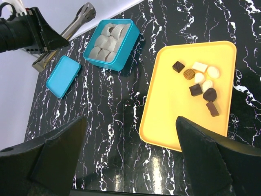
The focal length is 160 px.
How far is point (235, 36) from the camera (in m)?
0.423
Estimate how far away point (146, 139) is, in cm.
45.3
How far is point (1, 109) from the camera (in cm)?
78.1
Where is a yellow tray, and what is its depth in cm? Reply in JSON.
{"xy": [171, 114], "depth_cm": 44.3}
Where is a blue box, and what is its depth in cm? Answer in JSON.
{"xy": [126, 51], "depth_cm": 58.2}
